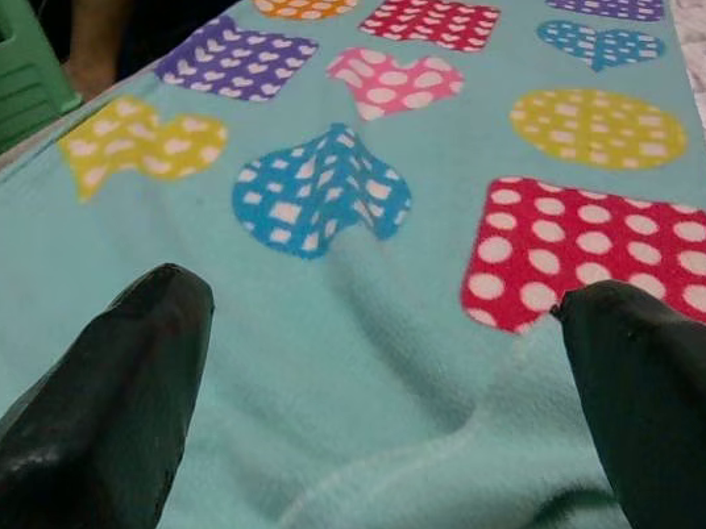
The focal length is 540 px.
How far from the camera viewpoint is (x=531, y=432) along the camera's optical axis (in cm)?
17.4

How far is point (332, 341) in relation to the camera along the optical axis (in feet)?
0.84

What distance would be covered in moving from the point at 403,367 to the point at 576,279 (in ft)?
0.41

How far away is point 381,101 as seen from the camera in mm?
458

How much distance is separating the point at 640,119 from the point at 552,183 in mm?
143

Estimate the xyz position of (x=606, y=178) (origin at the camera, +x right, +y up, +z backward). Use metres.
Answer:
(0.179, 0.061, -0.380)

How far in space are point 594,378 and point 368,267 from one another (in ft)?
0.67

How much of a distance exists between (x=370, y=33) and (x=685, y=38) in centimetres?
34.8

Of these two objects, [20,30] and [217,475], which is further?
[20,30]

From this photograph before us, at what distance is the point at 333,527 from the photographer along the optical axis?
170mm

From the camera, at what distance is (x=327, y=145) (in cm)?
38.0

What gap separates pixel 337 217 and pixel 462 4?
0.47 metres

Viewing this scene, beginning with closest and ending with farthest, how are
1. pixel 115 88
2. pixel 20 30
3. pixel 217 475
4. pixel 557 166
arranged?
pixel 217 475, pixel 557 166, pixel 115 88, pixel 20 30

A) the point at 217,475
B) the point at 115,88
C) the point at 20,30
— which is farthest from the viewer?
the point at 20,30

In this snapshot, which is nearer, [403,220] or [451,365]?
[451,365]

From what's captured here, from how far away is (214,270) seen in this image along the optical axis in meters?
0.29

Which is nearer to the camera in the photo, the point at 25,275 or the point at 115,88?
the point at 25,275

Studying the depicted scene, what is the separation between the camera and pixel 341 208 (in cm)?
30.8

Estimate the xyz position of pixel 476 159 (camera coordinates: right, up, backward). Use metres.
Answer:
(0.090, 0.076, -0.393)

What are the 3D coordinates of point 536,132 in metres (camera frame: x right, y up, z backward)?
(0.146, 0.105, -0.428)

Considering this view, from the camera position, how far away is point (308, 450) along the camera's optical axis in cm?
20.8

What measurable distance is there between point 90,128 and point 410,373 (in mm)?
317

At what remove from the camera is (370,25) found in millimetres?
589
